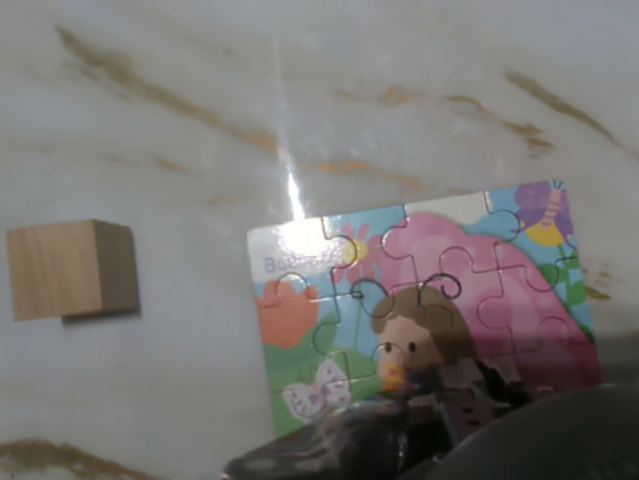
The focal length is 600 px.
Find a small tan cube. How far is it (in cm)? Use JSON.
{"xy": [72, 259], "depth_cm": 19.4}
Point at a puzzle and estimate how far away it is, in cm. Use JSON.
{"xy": [409, 287], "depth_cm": 22.1}
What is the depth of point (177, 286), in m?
0.222
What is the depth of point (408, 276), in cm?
22.1
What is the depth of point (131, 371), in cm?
22.0
